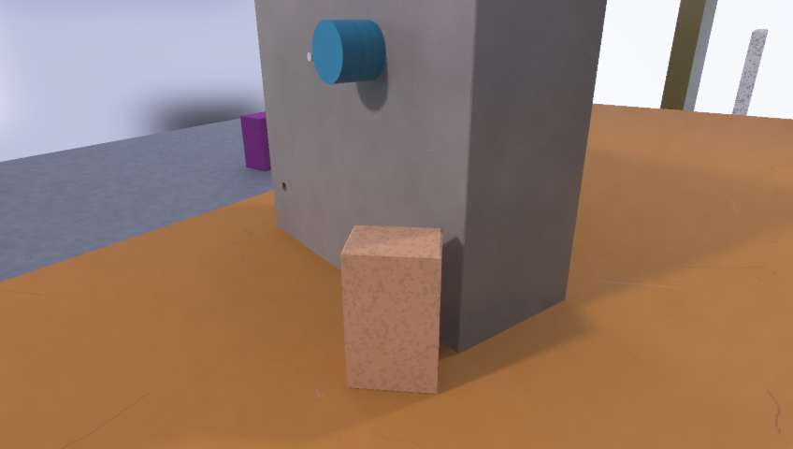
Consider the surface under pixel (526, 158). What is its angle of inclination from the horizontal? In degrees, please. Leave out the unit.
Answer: 90
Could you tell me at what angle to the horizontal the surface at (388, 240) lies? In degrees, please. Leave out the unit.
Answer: 0
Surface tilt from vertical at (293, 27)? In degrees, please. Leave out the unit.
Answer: 0
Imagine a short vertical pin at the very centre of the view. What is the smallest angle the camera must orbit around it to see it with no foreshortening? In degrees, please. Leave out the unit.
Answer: 22
